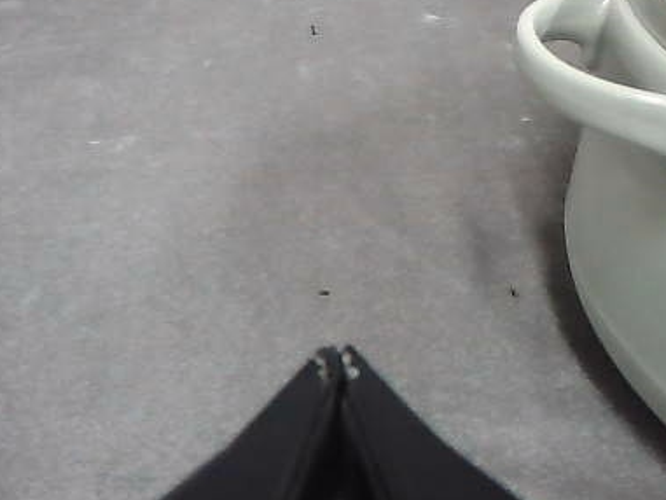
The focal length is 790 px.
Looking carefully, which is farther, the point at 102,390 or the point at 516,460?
the point at 102,390

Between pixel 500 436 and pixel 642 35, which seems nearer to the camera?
pixel 642 35

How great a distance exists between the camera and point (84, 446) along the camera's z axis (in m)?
0.261

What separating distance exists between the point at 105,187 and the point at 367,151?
5.01 inches

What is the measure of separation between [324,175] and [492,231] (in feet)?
0.283

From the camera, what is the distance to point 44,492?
249 millimetres

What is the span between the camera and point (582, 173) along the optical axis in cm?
25.8

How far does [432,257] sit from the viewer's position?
0.326 metres

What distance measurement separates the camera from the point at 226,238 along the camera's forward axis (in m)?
0.342

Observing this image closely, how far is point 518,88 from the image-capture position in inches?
17.13

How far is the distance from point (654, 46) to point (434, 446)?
14.4cm

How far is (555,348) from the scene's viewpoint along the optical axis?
28.5cm

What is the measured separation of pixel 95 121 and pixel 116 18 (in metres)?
0.141

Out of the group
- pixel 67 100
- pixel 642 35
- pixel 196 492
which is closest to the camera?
pixel 196 492

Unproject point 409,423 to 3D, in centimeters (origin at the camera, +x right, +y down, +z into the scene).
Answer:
(1.0, 2.2, 10.3)

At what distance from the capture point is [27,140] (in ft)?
1.349

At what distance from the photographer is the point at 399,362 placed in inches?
11.16

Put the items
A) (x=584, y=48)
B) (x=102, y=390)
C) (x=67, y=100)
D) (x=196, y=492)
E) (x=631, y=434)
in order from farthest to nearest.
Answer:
(x=67, y=100) → (x=102, y=390) → (x=631, y=434) → (x=584, y=48) → (x=196, y=492)

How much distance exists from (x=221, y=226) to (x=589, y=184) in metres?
0.165

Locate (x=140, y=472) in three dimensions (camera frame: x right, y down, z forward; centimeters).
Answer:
(-6.0, 6.9, 25.2)

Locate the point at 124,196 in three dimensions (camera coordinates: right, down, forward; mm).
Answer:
(-96, -25, 368)

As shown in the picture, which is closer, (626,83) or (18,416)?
(626,83)

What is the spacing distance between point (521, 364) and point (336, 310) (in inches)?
2.81
